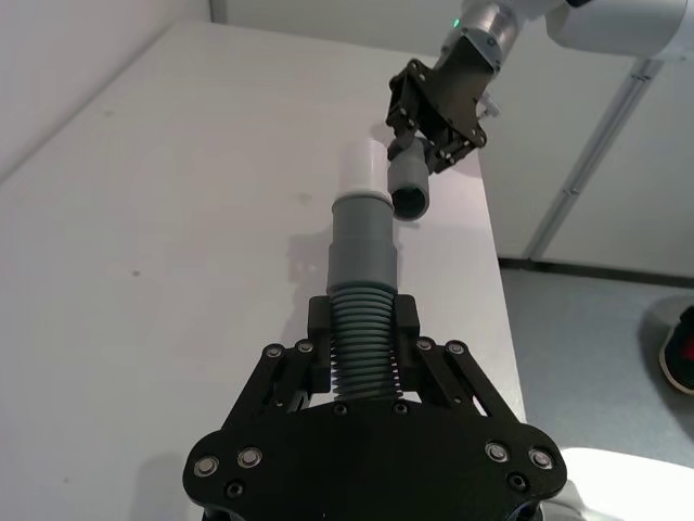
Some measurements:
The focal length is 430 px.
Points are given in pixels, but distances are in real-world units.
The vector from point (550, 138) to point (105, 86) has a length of 0.926 m.
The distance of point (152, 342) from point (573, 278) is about 1.338 m.
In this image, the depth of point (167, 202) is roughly 0.407 m.
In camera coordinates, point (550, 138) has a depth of 1.011 m.
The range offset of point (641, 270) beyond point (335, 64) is 0.647 m.
